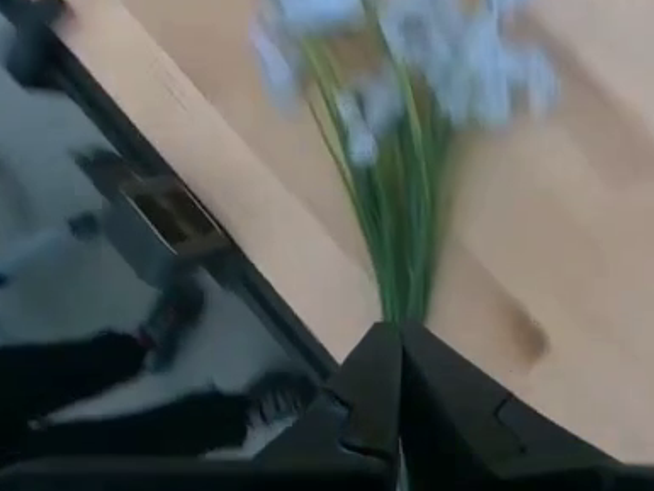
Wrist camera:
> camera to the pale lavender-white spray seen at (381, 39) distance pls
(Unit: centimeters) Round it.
Depth: 24 centimeters.
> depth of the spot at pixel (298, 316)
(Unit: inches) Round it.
It's 12 inches away.
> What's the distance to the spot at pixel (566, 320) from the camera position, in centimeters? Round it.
Approximately 25 centimeters.
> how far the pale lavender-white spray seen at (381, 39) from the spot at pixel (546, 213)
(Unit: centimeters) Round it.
roughly 11 centimeters
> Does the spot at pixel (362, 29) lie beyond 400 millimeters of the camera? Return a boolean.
false
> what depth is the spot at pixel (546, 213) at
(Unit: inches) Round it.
The spot at pixel (546, 213) sits about 10 inches away.
